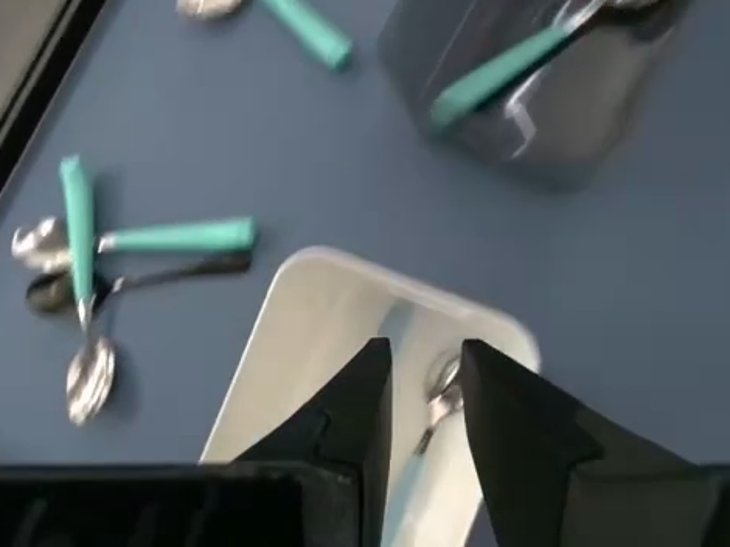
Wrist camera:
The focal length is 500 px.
how far forward along the approach axis is the dark spoon seen at x=52, y=300 relative to the finger tips
about 24.0 cm

How far must I push the gripper forward so the fingertips line up with the teal-handled spoon seen at x=479, y=86?
about 24.9 cm

Is the dark spoon seen at x=52, y=300 leftwards compared to the claw? (Y/N)
Y

How much do I need to move up or down, in my own frame, to center the gripper on the teal-handled spoon seen at x=479, y=86?
5.8 cm up

Right or left: which way to slide the gripper toward the teal-handled spoon seen at x=479, y=86?
right

